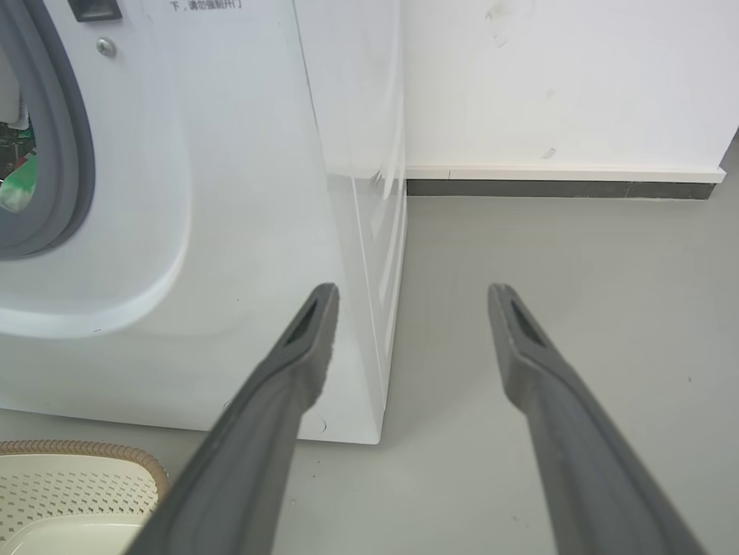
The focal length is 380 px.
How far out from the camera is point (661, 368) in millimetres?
514

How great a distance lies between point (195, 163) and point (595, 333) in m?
0.600

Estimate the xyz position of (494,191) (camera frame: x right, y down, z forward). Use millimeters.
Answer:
(290, -201, 853)

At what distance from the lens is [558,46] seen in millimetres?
628

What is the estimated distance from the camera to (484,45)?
65.4cm

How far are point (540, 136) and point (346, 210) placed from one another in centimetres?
66.1

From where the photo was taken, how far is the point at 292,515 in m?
0.450

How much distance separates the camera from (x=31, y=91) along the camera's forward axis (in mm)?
212

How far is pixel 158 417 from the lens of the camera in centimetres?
49.0

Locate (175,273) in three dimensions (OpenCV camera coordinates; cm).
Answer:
(-13.6, -0.3, 27.8)

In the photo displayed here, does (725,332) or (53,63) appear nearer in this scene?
(53,63)

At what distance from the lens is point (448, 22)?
64.1 centimetres

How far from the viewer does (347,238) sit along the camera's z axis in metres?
0.258

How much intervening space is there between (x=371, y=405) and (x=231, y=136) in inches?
11.75

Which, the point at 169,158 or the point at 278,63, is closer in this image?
the point at 278,63

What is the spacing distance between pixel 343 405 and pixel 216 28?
338 millimetres

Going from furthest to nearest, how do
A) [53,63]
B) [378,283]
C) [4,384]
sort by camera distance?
[4,384], [378,283], [53,63]

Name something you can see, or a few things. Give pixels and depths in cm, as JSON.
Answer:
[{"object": "washing machine", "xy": [239, 232], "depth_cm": 24.1}]
